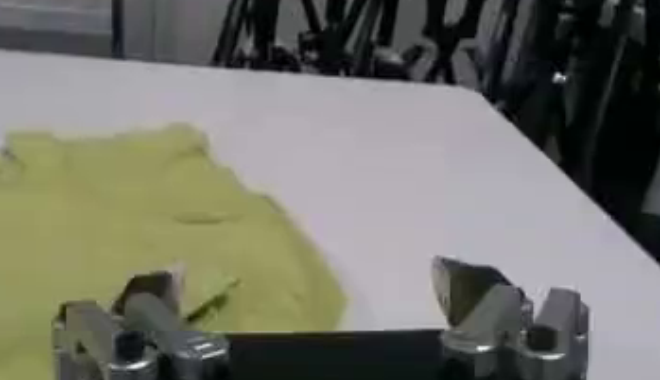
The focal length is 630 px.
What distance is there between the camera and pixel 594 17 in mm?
1362

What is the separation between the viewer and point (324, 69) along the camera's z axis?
1.245 meters

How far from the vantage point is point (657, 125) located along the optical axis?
1.347m

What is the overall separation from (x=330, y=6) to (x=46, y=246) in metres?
0.969

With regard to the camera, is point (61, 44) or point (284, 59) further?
point (61, 44)

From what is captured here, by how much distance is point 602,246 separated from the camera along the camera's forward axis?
1.507 ft

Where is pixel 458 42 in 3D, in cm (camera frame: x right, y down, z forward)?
(29.4, -34.0, 143.7)

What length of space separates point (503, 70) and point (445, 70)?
12.4cm

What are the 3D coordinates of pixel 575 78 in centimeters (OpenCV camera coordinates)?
(53.4, -24.4, 137.3)

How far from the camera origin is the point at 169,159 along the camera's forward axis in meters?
0.471

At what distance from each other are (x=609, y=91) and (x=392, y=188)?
3.316 feet

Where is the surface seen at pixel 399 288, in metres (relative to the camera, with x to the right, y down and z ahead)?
(0.041, 0.058, 0.381)

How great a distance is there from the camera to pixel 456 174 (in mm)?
536

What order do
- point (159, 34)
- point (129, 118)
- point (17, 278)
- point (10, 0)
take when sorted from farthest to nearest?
point (159, 34), point (10, 0), point (129, 118), point (17, 278)

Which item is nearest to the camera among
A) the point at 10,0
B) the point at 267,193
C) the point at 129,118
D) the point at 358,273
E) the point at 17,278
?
the point at 17,278

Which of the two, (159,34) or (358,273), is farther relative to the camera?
(159,34)

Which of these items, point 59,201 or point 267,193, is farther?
point 267,193

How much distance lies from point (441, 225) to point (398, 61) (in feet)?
3.147

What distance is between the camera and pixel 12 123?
1.654ft

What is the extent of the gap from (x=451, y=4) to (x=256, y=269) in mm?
1237

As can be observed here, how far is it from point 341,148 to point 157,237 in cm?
21.5

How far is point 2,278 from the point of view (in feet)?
1.089

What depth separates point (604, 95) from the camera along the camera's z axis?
1.329m
